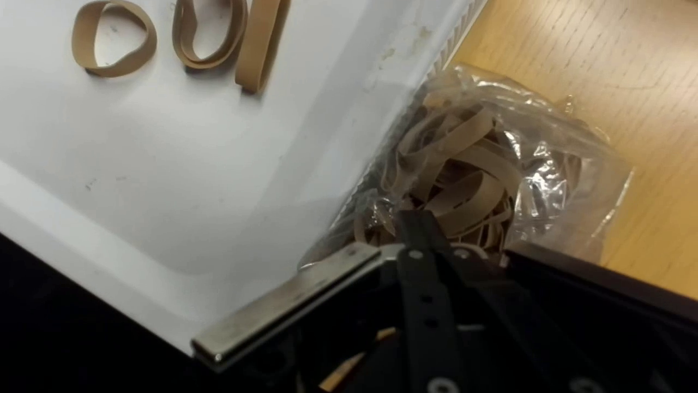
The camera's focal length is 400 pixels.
Q1. If I'm looking through this camera, how far away is the spot at (148,214), in cm?
A1. Looking through the camera, the spot at (148,214) is about 24.4 cm away.

Q2. i need the depth for the spot at (56,225)
Give it in cm.
A2. In camera coordinates, the spot at (56,225) has a depth of 24.6 cm.

Q3. So how far away from us is the spot at (144,249) in this picture, in cm?
A3. The picture puts the spot at (144,249) at a depth of 24.8 cm.

Q4. Tell me the distance from the viewpoint to the spot at (325,156). Give it in cm.
A4. Looking through the camera, the spot at (325,156) is about 21.7 cm away.

Q5. Give me the depth of the spot at (318,274). Give it in cm.
A5. The camera is separated from the spot at (318,274) by 11.7 cm.

Q6. I want to know how far the spot at (148,214) is from the spot at (144,249). Give it in cm.
A6. The straight-line distance between the spot at (148,214) and the spot at (144,249) is 2.2 cm.

